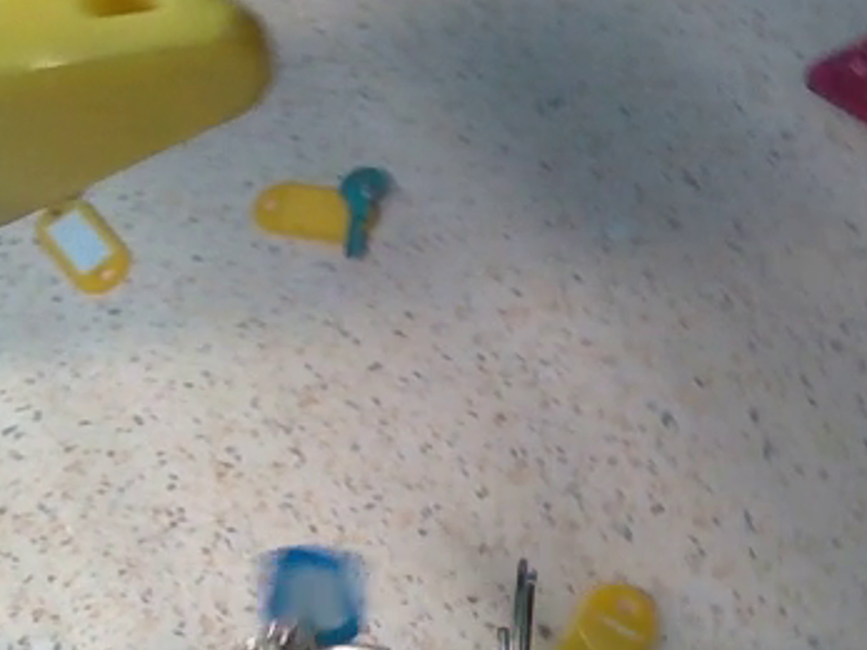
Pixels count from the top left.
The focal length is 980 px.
open gripper how much for the blue-tagged key near 311,583? -> Approx. 0.029m
how far between the yellow key tag near 78,238 and the blue-tagged key near 311,583 -> Approx. 0.171m
Next: the yellow key tag near 78,238 or the blue-tagged key near 311,583, which is closer to the camera? -> The blue-tagged key
